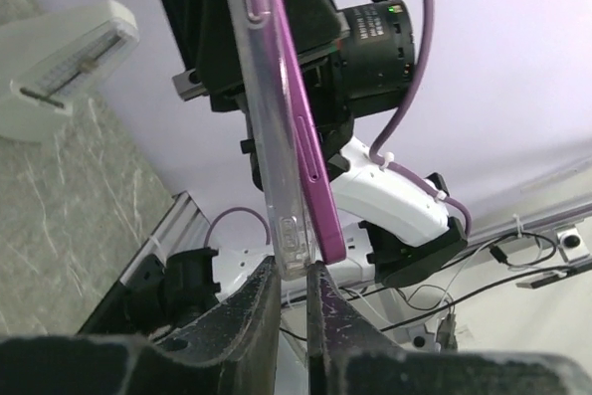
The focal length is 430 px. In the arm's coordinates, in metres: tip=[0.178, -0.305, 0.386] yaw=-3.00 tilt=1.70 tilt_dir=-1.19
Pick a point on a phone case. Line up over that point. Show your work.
Phone case: pixel (265, 123)
Where the gripper would land: left of the picture
Error right in the picture ≈ -0.049 m (measured in the arm's xy plane; from this camera angle, the point appears right of the landing spot)
Error up in the picture ≈ 0.001 m
Picture right, in the arm's axes = (cos(yaw), sin(yaw)) = (cos(-3.00), sin(-3.00)) = (-0.990, -0.141)
Picture up, in the arm's axes = (-sin(yaw), cos(yaw)) = (0.141, -0.990)
Move = error right × picture right + error up × picture up = -0.049 × (-0.990, -0.141) + 0.001 × (0.141, -0.990) = (0.049, 0.006) m
Goal = tip + move = (0.178, -0.305) + (0.049, 0.006) = (0.227, -0.299) m
Length of the move = √(0.049² + 0.006²) = 0.049 m
Lined up already (within 0.02 m)? 0.049 ≥ 0.02, so no
